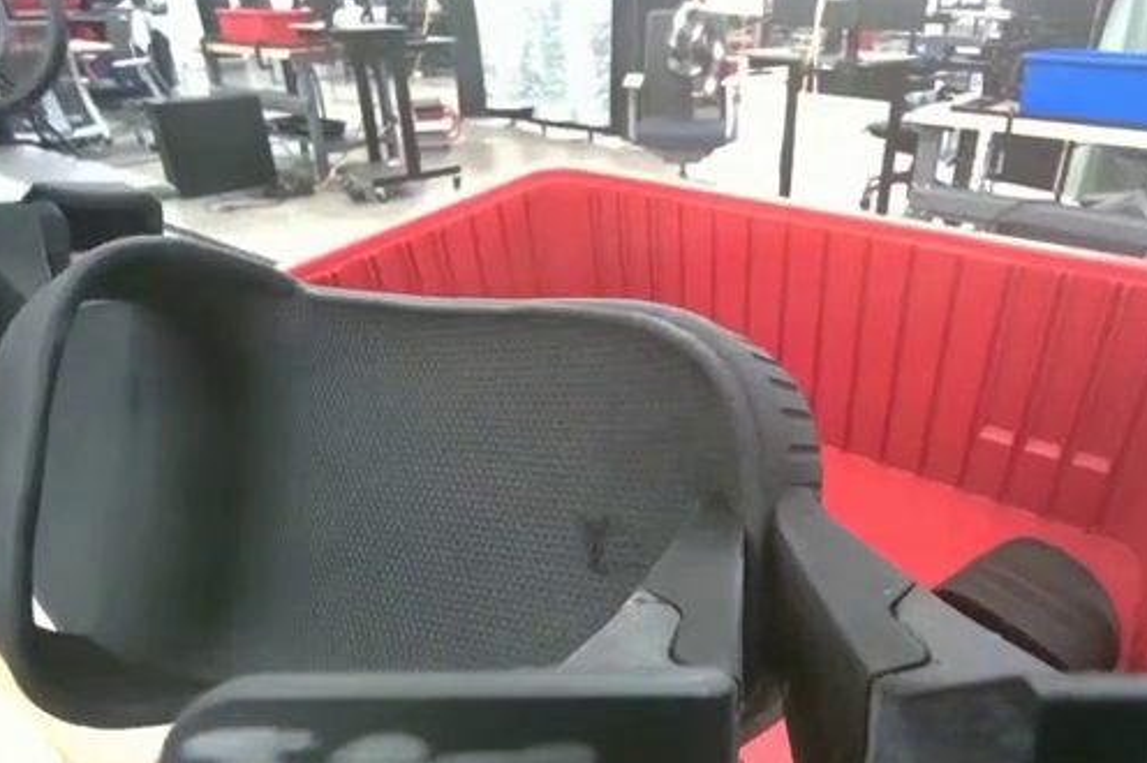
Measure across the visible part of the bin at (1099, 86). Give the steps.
Physical span ≈ 21.1 cm
Edges: (1118, 122), (1123, 53)
Apparent span = √((1123 - 1118)² + (122 - 53)²) = 69 px
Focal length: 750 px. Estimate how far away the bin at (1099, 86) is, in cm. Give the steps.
Distance = focal length × physical span / apparent span = 750 × 21.1 / 69 = 229.3 cm
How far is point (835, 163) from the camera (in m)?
3.608
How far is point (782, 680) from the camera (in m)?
0.090
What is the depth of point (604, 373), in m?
0.136
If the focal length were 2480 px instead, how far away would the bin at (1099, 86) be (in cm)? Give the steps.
Distance = focal length × physical span / apparent span = 2480 × 21.1 / 69 = 758.4 cm
